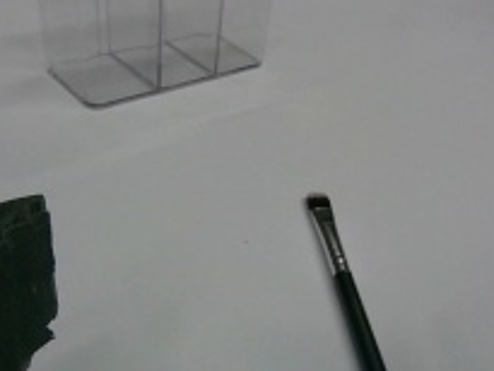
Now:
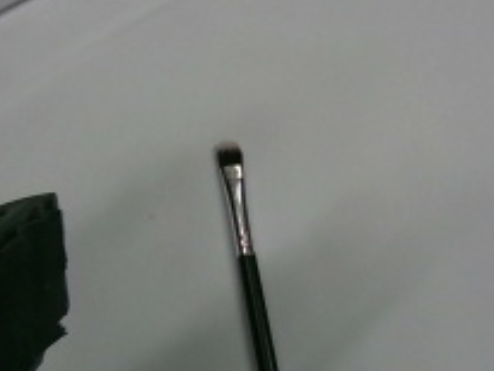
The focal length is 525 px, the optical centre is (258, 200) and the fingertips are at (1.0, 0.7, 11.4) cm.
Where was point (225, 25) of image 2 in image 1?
[307, 123]
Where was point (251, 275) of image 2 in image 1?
[349, 287]
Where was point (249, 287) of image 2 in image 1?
[348, 297]
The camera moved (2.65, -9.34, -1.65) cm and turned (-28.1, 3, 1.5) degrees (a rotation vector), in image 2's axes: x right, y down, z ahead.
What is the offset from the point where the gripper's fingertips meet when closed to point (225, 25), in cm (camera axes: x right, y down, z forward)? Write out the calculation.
In image 1: (307, 123)
Lens distortion: small
Without the rotation = (307, 123) rotated by (28.1, -3, -1.5) degrees = (280, -188)
Shift in y = -188 - 25 = -213 px
Pixels from centre = -188 - 200 = -388 px
Depth = (focal length * move down - pixels from centre * move ahead) / shift = (525 * (-9.34) - (-388) * (-1.65)) / (-213) = (-4903.5 - 640.2) / (-213) = -5543.7 / (-213) = 26.0 cm
Right of the camera = (x - centre x) * depth / focal length = (225 - 258) * 26.0 / 525 = -1.6 cm
Down from the camera = (y - centre y) * depth / focal length = (25 - 200) * 26.0 / 525 = -8.7 cm
From the fingertips = (right, down, depth) - fingertips = (-1.6, -8.7, 26.0) - (1.0, 0.7, 11.4) = (-2.6, -9.4, 14.6) cm
Would closing now pinch that exact spot? no
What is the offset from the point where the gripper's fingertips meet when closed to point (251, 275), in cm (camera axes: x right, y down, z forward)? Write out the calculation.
In image 1: (349, 287)
Lens distortion: small
Without the rotation = (349, 287) rotated by (28.1, -3, -1.5) degrees = (322, 20)
Shift in y = 20 - 275 = -255 px
Pixels from centre = 20 - 200 = -180 px
Depth = (focal length * move down - pixels from centre * move ahead) / shift = (525 * (-9.34) - (-180) * (-1.65)) / (-255) = (-4903.5 - 297) / (-255) = -5200.5 / (-255) = 20.4 cm
Right of the camera = (x - centre x) * depth / focal length = (251 - 258) * 20.4 / 525 = -0.3 cm
Down from the camera = (y - centre y) * depth / focal length = (275 - 200) * 20.4 / 525 = 2.9 cm
From the fingertips = (right, down, depth) - fingertips = (-0.3, 2.9, 20.4) - (1.0, 0.7, 11.4) = (-1.3, 2.2, 9.0) cm
Would closing now pinch that exact spot? no
